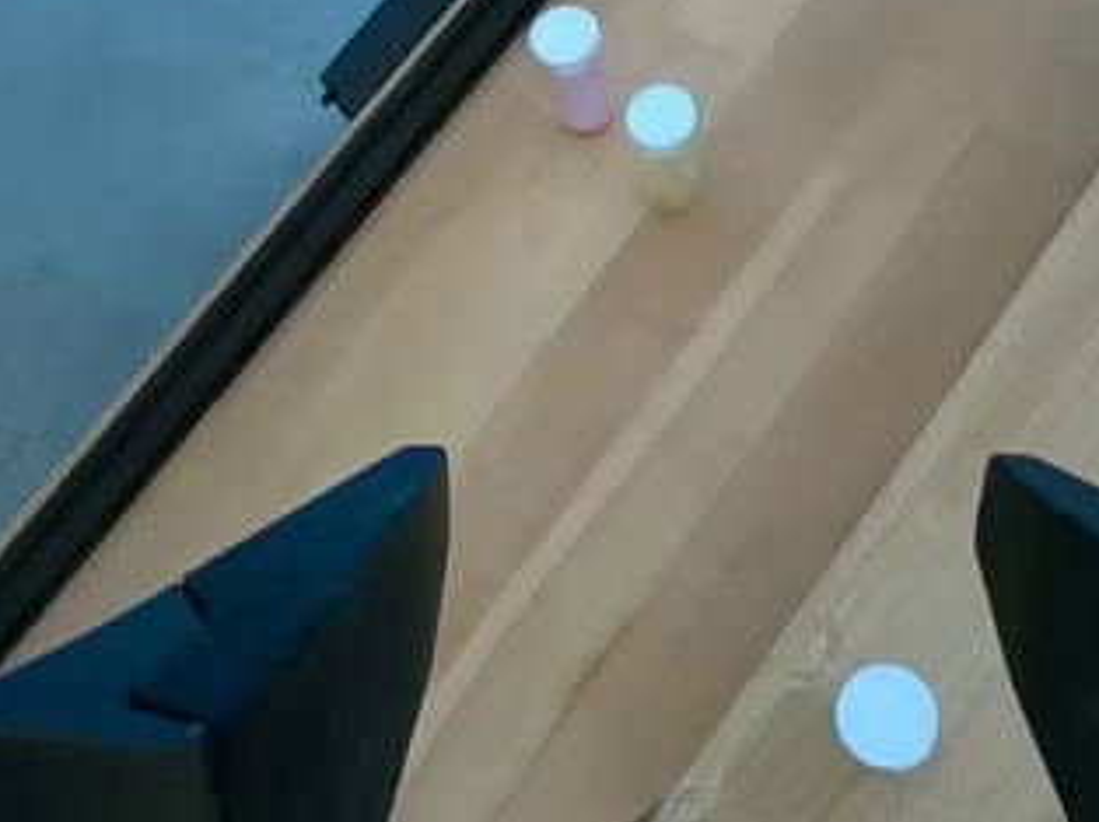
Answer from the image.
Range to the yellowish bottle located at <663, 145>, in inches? 16.5 inches.
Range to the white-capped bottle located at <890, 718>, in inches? 11.8 inches.
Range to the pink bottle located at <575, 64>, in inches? 17.3 inches.
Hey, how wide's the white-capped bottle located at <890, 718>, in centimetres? 2.8 centimetres.
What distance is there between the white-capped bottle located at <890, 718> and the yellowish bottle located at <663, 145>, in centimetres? 21.4 centimetres.
